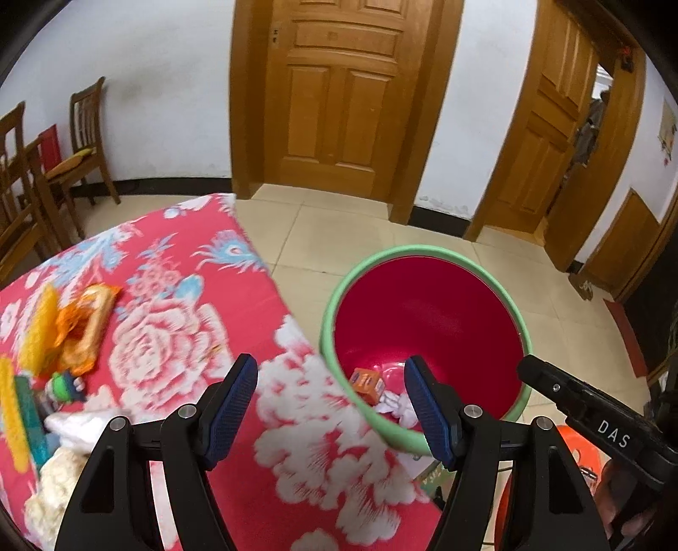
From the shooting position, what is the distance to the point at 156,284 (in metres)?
0.217

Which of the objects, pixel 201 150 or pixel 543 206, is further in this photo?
pixel 543 206

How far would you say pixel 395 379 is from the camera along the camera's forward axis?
45.5cm

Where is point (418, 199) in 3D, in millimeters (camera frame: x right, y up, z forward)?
(442, 472, 1249)

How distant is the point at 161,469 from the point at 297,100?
1.497 metres

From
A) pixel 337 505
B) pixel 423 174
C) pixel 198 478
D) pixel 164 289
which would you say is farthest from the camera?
pixel 423 174

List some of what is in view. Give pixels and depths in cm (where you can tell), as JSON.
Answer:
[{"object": "bin", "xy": [339, 297], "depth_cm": 27.8}, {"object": "wrappers", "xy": [81, 322]}, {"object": "orange box", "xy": [368, 382], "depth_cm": 40.9}, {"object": "bench", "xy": [178, 339], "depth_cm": 18.3}]

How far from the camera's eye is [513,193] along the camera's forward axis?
4.481ft

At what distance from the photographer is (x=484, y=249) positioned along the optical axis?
52.61 inches

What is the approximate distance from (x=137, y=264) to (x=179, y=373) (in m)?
0.152

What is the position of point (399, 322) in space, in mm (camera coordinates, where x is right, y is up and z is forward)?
(107, -52, 410)

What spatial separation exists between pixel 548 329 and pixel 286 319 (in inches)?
54.79

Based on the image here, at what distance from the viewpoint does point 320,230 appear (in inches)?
48.62

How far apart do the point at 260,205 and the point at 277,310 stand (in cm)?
126.6

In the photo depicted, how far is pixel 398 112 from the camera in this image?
109.6 centimetres

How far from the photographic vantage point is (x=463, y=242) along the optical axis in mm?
1349

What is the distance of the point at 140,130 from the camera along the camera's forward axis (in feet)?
3.324

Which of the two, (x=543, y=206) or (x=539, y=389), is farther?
(x=543, y=206)
